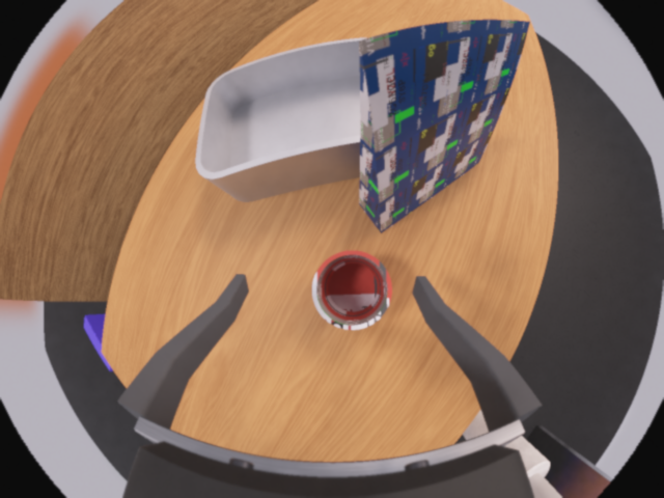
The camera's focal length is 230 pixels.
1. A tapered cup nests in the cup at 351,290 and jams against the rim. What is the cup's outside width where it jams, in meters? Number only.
0.05
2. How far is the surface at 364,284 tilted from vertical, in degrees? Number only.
90
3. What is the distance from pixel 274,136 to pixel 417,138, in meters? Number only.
0.17
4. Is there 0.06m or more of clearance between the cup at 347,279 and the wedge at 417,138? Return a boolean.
False
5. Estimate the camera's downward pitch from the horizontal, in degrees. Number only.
80
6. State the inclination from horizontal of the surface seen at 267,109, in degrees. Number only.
0
